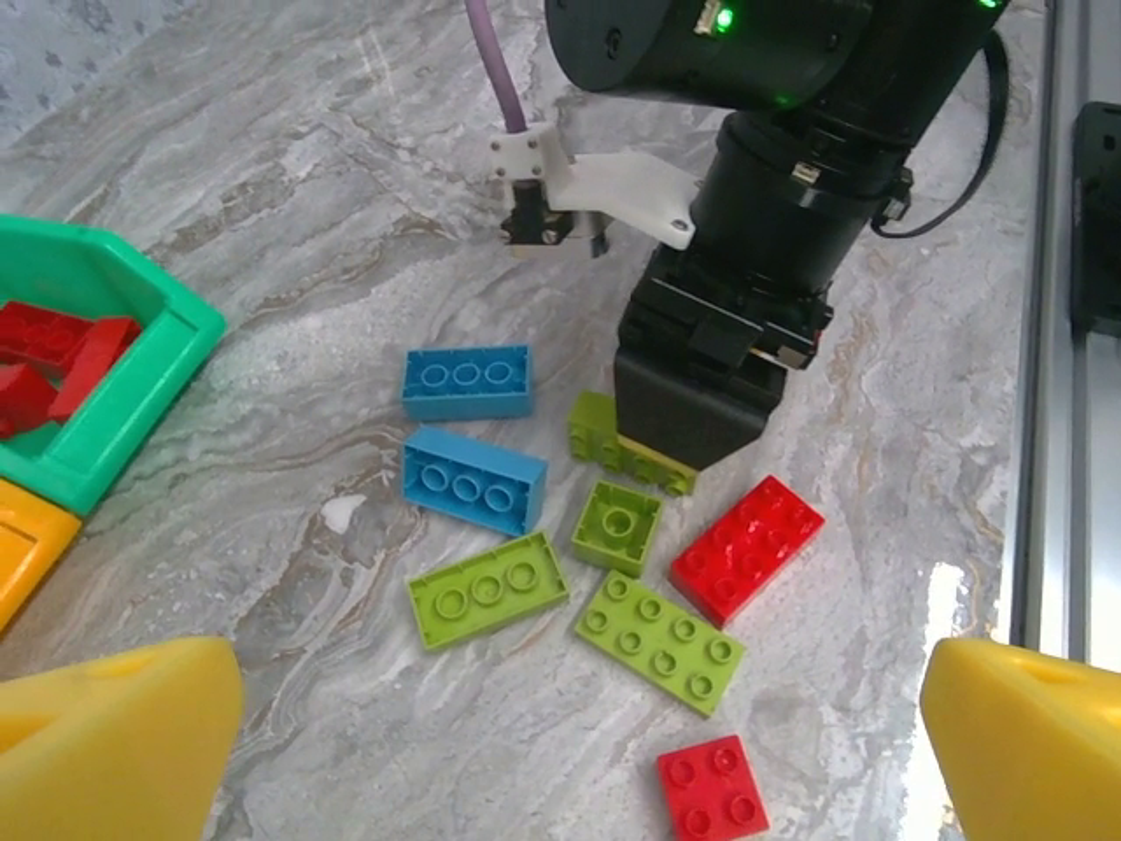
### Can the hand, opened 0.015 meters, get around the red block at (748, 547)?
Nope

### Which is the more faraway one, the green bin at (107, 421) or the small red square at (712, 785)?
The green bin

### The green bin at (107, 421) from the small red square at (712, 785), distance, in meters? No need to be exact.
~0.31 meters

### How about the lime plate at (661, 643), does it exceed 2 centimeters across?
Yep

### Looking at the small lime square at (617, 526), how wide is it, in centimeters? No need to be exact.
~3 centimeters

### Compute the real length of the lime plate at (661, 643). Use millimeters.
~63 millimeters

